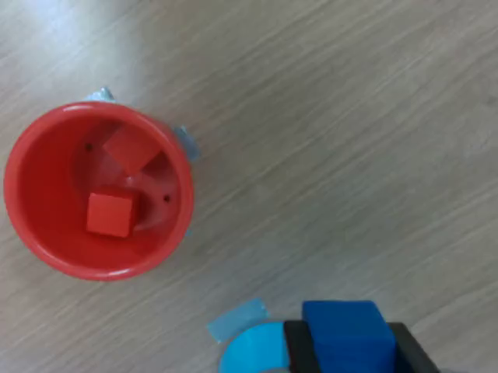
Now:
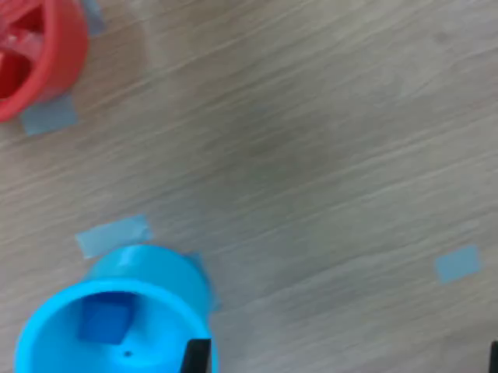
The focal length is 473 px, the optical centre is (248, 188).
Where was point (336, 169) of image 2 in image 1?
[420, 227]
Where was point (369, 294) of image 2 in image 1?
[470, 330]
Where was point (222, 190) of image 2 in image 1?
[322, 265]
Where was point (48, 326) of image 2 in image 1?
out of view
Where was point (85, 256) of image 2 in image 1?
[215, 342]
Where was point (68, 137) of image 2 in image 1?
[185, 246]
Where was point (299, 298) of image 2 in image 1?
hidden
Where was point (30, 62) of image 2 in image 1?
[149, 198]
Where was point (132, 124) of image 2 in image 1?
[236, 226]
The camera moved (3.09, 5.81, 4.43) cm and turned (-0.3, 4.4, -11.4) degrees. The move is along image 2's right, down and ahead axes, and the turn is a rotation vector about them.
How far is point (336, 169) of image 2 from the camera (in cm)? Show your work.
In image 1: (420, 227)
Lens distortion: small
With the camera's turn undone = (420, 227) rotated by (0.3, -4.4, 11.4) degrees = (370, 253)
Shift in y = 253 - 169 = 84 px
Pixels from centre = 253 - 188 = 65 px
Depth = (focal length · move down - pixels from centre · move ahead) / shift = (473 · 5.81 - 65 · 4.43) / 84 = (2748.13 - 287.95) / 84 = 2460.18 / 84 = 29.3 cm
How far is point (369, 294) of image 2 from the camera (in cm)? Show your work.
In image 1: (470, 330)
Lens distortion: small
With the camera's turn undone = (470, 330) rotated by (0.3, -4.4, 11.4) degrees = (396, 359)
Shift in y = 359 - 294 = 65 px
Pixels from centre = 359 - 188 = 171 px
Depth = (focal length · move down - pixels from centre · move ahead) / shift = (473 · 5.81 - 171 · 4.43) / 65 = (2748.13 - 757.53) / 65 = 1990.6 / 65 = 30.6 cm
